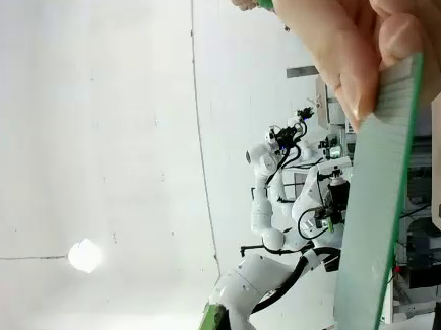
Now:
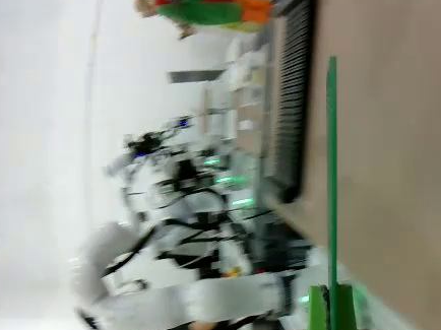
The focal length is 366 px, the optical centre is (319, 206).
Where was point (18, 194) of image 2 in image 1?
[132, 194]
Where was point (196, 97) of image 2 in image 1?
[312, 89]
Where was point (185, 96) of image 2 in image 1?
[301, 89]
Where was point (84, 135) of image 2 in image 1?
[197, 132]
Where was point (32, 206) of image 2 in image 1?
[147, 204]
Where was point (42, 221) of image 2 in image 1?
[158, 219]
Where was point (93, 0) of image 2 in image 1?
out of view
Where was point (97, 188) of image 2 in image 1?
[214, 183]
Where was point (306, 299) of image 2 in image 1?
out of view
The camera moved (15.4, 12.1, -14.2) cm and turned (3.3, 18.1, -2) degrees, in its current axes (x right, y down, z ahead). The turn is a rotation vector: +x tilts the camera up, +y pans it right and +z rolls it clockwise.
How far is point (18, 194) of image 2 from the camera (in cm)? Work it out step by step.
Match in image 1: (132, 194)
Lens distortion: too large to triangulate
Depth by eye ≈ 409.7 cm
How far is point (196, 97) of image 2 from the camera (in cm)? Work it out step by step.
Match in image 1: (312, 89)
Lens distortion: too large to triangulate
Depth by eye ≈ 498.7 cm
